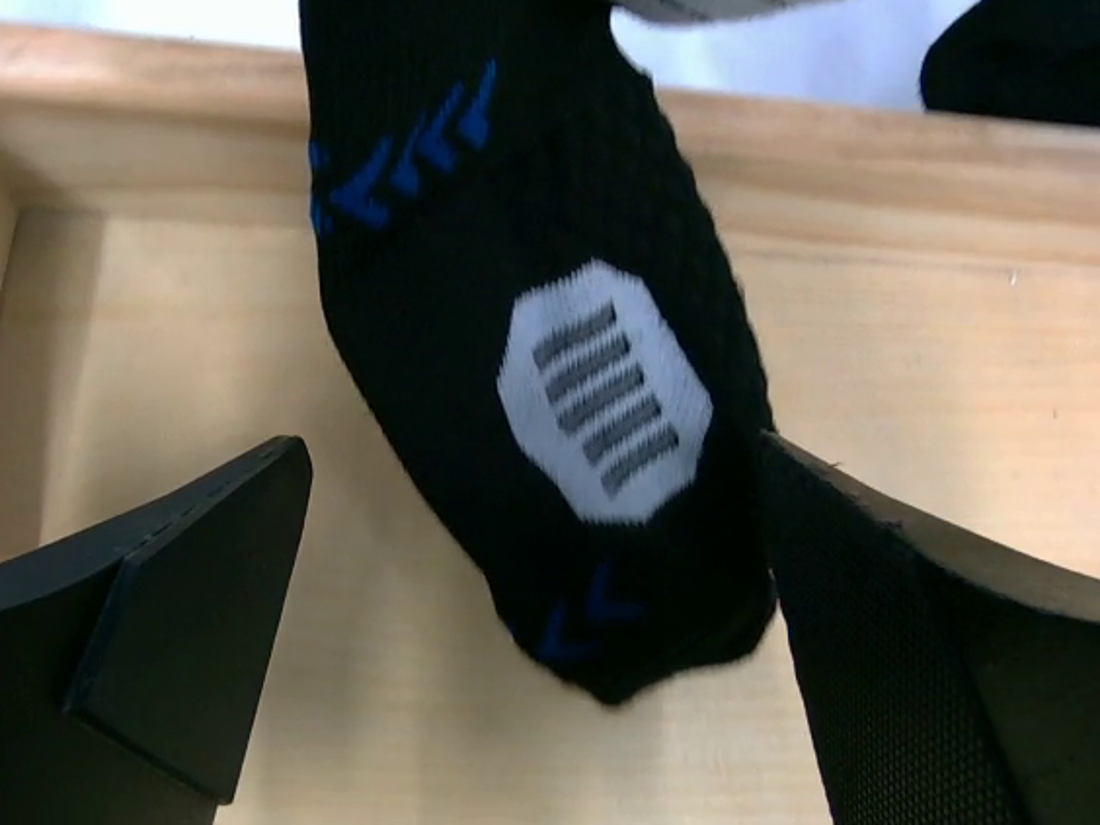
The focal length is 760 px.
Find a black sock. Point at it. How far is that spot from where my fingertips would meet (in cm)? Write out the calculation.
Where the fingertips would meet: at (521, 456), depth ≈ 14.9 cm
Black sock: at (539, 328), depth ≈ 13.1 cm
Ahead = object depth - fingertip depth = 13.1 - 14.9 = -1.8 cm
Right of the fingertips ≈ 0.3 cm
Down from the fingertips ≈ -2.4 cm
Distance = √(ahead² + right² + down²) = √((-1.8)² + 0.3² + (-2.4)²) = 3.0 cm
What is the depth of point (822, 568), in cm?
11.4
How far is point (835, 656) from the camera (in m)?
0.11
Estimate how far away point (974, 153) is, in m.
0.18
